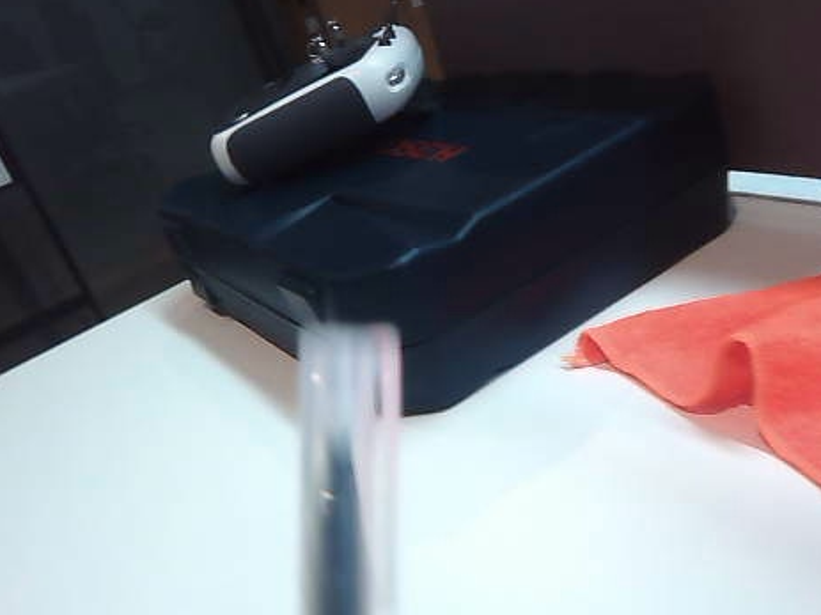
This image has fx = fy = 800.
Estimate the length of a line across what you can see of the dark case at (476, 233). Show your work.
True span ≈ 34.4 cm
Edges: (241, 323), (722, 140)
Span in the image = √((722 − 241)² + (323 − 140)²) = 515 px
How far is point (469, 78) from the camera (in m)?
0.67
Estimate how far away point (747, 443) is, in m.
0.34
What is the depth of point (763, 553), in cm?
29.3
